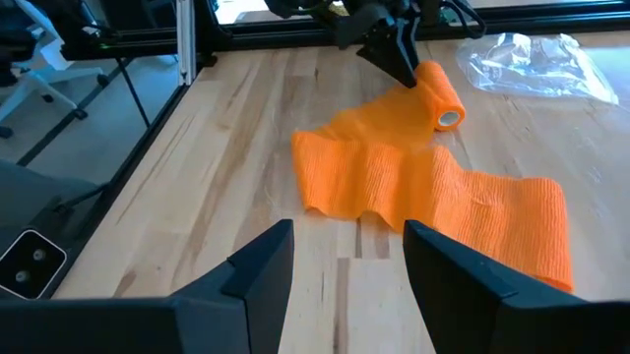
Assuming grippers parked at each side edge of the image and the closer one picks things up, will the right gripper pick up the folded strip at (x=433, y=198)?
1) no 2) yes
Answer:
2
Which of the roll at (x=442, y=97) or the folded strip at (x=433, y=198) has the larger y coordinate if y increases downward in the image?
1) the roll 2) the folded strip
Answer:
2
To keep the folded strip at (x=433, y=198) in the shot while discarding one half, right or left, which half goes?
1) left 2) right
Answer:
1
